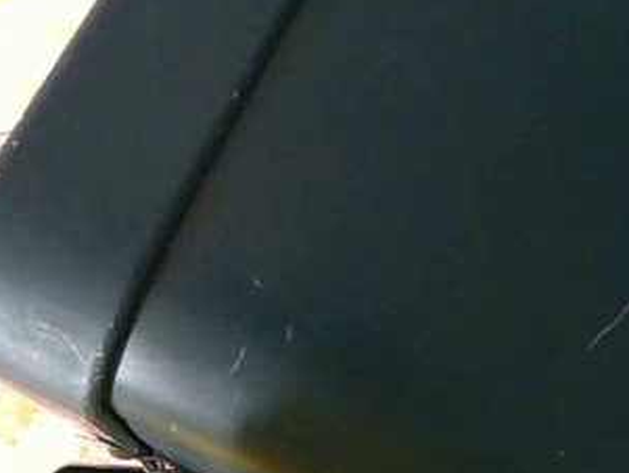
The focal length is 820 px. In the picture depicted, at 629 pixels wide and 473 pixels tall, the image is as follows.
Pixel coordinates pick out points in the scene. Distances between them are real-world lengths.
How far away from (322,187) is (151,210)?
0.050ft

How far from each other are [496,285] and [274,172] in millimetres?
22

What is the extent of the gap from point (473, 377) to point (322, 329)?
0.045 feet

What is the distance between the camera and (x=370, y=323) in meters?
0.071

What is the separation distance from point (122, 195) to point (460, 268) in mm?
31

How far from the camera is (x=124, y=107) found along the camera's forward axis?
0.075 meters

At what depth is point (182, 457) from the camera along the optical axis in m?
0.079

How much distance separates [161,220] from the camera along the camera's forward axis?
0.071 metres

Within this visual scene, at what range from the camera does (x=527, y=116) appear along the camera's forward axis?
78mm

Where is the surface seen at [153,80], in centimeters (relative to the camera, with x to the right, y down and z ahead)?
(-1.5, -1.4, 7.6)

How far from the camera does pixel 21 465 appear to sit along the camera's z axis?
724mm

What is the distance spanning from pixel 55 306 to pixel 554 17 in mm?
55

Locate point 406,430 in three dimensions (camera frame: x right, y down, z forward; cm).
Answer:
(0.8, 1.7, 6.9)

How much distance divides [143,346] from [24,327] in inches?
0.43

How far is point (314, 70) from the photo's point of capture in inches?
3.03

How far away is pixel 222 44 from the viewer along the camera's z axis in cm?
7.7

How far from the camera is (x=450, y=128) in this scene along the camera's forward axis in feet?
0.252

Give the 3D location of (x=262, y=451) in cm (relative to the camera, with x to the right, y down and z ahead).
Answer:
(-0.5, 1.9, 7.2)
